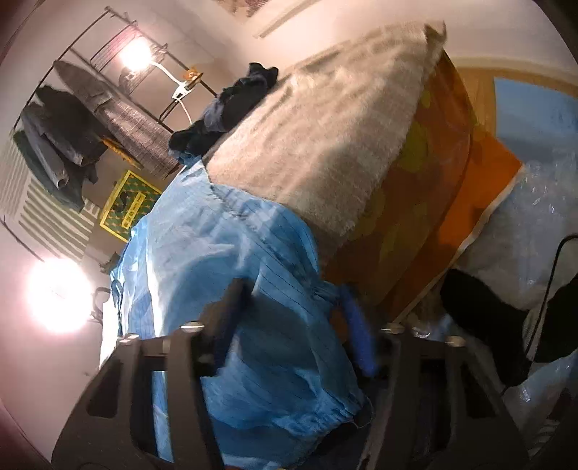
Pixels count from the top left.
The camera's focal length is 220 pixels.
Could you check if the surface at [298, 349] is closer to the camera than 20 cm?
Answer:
Yes
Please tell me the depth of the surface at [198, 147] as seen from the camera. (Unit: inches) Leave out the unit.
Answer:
16.8
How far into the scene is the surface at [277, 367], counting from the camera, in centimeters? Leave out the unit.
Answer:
9.7
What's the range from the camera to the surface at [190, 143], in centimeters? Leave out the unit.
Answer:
41.7
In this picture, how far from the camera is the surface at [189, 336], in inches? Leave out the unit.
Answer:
2.7
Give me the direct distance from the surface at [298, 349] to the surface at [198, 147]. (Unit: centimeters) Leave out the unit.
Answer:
44.7
